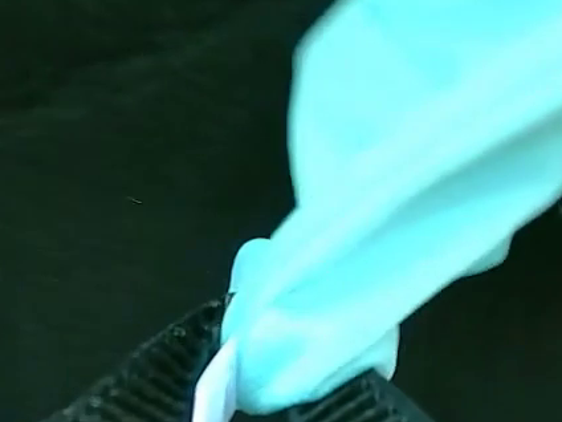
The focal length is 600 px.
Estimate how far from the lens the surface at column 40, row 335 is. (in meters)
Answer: 0.241 meters, roughly.
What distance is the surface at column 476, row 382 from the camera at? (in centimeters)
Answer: Close to 24.4 centimeters.
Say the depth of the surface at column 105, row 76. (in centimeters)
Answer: I'd estimate 20.6 centimeters.
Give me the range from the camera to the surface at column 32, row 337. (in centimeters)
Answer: 24.2 centimeters from the camera.
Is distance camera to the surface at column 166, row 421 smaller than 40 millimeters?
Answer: Nope
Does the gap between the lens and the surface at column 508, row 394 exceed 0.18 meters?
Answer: Yep
